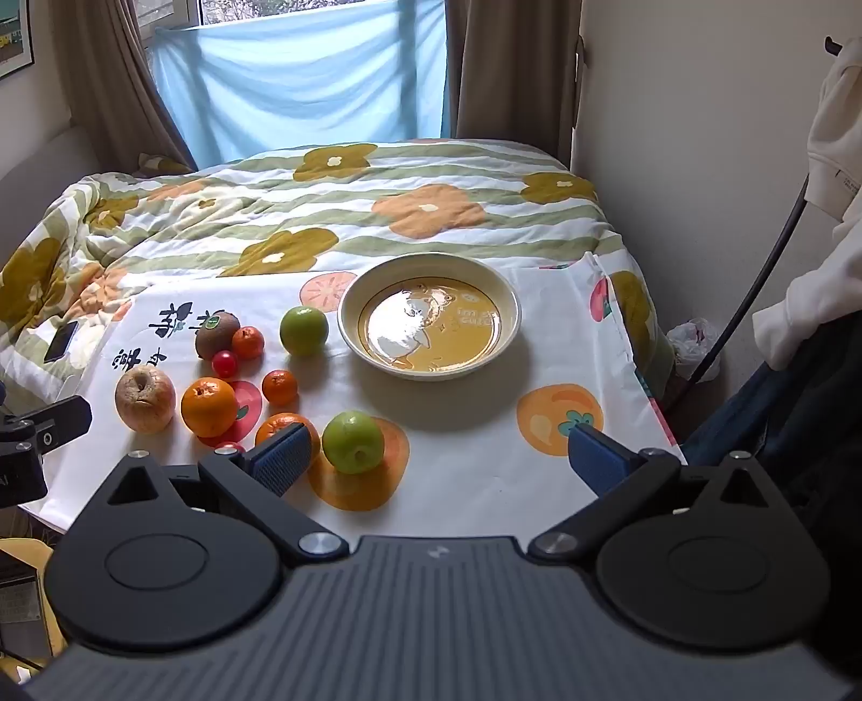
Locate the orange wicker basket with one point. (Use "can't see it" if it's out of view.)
can't see it

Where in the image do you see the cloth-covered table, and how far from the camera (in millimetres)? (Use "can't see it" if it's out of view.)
(485, 486), 325mm

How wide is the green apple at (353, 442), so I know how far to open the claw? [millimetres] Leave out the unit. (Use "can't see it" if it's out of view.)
52

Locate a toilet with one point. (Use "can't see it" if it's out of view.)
can't see it

